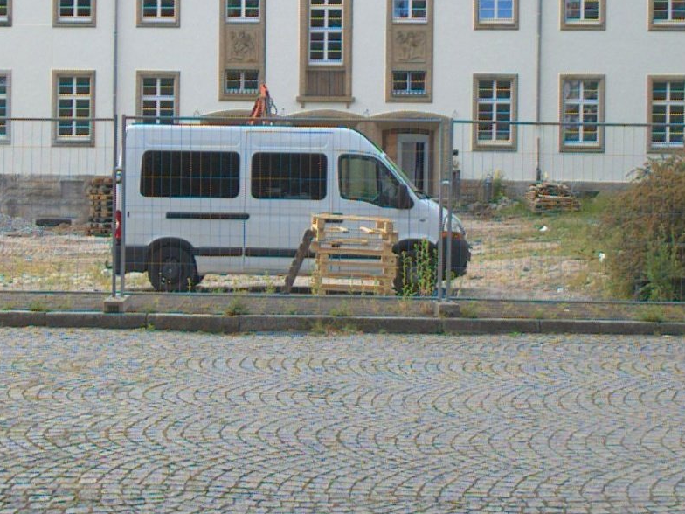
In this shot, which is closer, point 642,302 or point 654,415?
point 654,415

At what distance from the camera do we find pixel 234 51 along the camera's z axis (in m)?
48.8

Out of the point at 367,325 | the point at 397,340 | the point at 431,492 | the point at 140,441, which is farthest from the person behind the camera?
the point at 367,325

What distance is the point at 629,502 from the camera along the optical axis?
6.82 metres

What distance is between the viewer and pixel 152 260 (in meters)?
21.0

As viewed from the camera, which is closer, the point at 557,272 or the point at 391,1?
the point at 557,272

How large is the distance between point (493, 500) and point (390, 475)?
2.19 ft

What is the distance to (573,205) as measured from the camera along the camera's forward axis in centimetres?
4115

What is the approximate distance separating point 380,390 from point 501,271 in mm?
14351

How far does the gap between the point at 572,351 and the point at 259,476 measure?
5.85 meters

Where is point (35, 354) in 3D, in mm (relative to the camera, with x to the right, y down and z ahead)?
(-2591, 786, 11821)

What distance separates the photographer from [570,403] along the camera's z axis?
9.65 meters

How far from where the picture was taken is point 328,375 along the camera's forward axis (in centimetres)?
1063

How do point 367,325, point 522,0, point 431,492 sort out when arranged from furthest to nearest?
point 522,0, point 367,325, point 431,492

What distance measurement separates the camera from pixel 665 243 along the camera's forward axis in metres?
16.6

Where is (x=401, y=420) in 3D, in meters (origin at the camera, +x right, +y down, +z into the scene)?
(0.36, 0.96, 8.86)

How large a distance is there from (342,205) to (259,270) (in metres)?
1.50

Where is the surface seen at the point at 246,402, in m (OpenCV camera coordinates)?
(-0.63, 0.91, 9.28)

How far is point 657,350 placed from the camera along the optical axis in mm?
13067

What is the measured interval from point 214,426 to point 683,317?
8055 mm

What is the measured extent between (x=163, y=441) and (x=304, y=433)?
85cm

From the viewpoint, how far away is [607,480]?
7269 mm

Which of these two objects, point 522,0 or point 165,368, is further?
point 522,0
